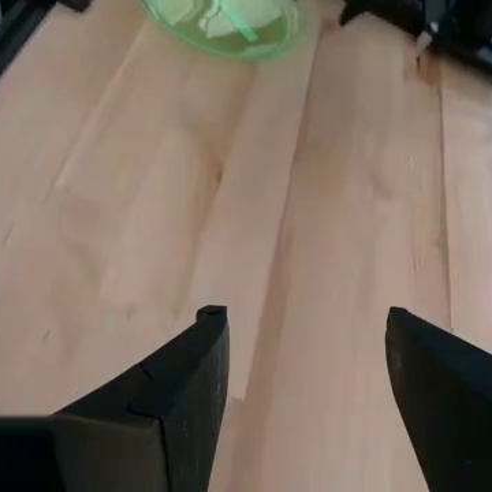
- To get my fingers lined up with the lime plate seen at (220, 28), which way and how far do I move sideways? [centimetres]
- Left: 5.4 cm
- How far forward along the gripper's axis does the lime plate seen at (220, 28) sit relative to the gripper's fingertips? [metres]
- 0.313 m
